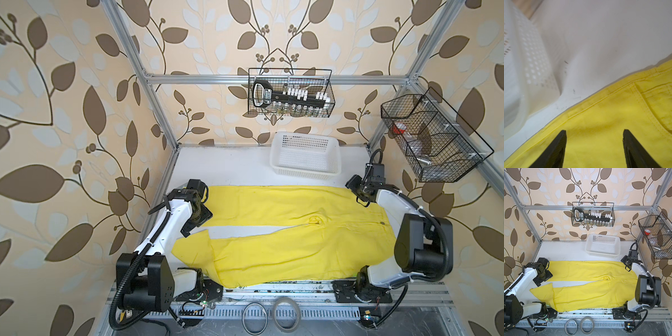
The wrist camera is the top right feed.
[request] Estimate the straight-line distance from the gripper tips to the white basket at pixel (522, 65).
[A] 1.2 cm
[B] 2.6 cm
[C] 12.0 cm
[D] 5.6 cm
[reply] C
